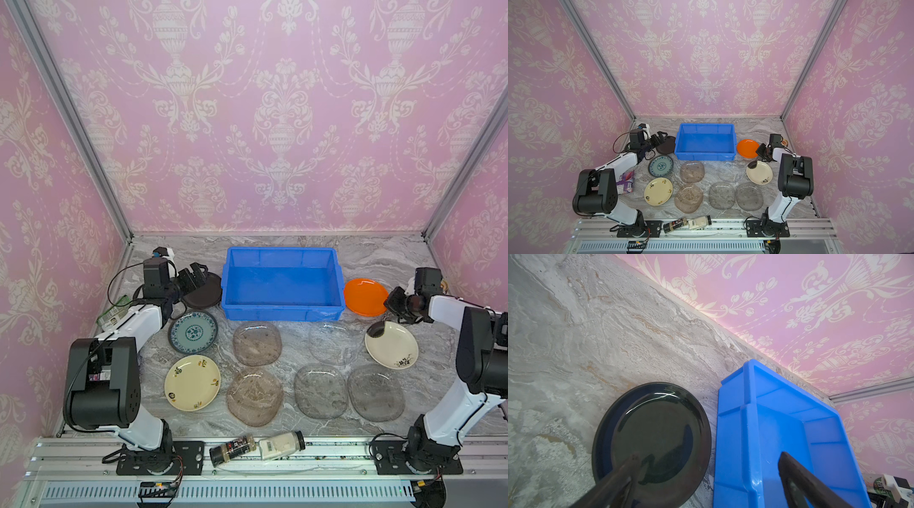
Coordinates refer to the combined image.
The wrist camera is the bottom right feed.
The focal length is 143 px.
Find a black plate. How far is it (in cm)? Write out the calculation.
Position in the image: (653, 425)
Edge pixels: (593, 445), (711, 445)
Size in pixels = 711 − 593 = 118 px
Physical size ≈ 14.8 cm
Depth = focal length × physical size ÷ size in pixels = 143 × 14.8 ÷ 118 = 17.9 cm
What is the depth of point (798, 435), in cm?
40.4
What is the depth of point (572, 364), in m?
0.175
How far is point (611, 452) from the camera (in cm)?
15.5
